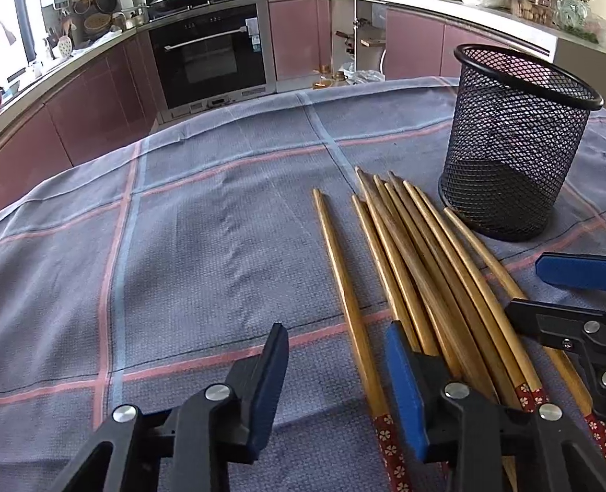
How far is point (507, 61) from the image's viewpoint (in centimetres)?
14.3

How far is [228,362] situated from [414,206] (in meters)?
0.129

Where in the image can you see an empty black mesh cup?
(516, 140)

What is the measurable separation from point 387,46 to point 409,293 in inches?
51.45

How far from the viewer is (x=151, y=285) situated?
0.158 meters

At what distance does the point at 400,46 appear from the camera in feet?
3.277

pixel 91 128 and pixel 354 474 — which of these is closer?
pixel 354 474

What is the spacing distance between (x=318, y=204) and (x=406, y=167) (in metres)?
0.071

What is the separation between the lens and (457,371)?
0.107 meters

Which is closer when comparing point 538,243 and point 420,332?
point 420,332

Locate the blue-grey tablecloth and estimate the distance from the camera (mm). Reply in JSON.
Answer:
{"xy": [208, 246], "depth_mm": 173}

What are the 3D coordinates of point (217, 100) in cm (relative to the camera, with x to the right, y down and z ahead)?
(-62.6, -102.4, 205.6)

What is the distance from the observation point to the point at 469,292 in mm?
131

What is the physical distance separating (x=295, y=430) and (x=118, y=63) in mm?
1881

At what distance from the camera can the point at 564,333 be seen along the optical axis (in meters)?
0.087

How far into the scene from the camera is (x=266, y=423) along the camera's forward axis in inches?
3.04

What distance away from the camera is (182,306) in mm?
148

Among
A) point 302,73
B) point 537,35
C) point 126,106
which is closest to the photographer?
point 537,35

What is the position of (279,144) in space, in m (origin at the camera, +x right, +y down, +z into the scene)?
(-0.019, -0.078, 0.238)
